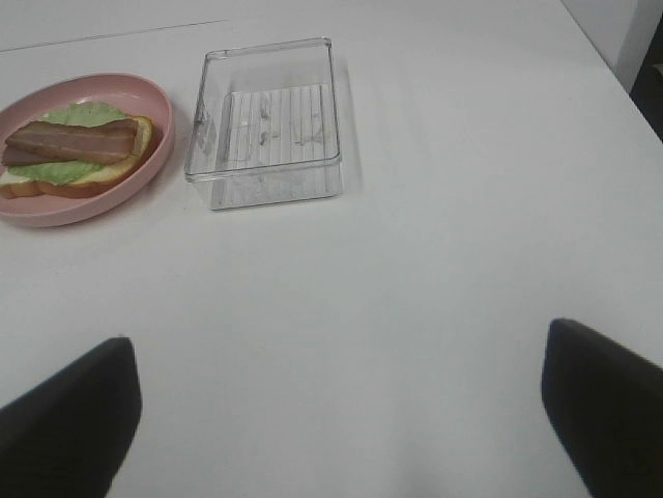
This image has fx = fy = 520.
whether the plate at (84, 213) is farther from the viewer than the spot at pixel (514, 445)
Return a boolean. Answer: true
Give the depth of the spot at pixel (426, 387) relative to the camera. Use mm. Answer: about 341 mm
How much farther than the spot at pixel (478, 112) is the spot at pixel (145, 33) from the camera, in mm? Answer: about 166 mm
Which sits further from the lens, the spot at pixel (364, 475) or the spot at pixel (630, 360)? Answer: the spot at pixel (364, 475)
How far into the scene is the spot at pixel (602, 446), counting from the camera, in mm? Answer: about 99 mm
In three-dimensional space, how far apart are the spot at pixel (426, 387) and the spot at pixel (602, 446), in mm? Answer: about 250 mm
